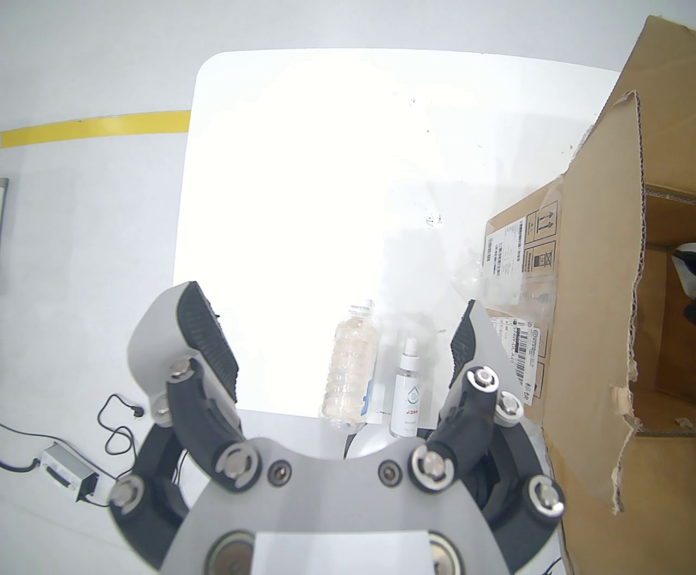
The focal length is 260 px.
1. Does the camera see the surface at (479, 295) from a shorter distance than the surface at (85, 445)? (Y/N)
Y
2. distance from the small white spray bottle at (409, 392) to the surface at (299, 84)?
Approximately 51.0 cm.
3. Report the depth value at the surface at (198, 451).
Roughly 6.5 cm.
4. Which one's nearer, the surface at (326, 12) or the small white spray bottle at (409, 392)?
That's the small white spray bottle at (409, 392).
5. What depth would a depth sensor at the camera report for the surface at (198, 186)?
Maybe 42.3 cm.
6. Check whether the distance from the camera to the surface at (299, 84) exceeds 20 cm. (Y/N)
Y
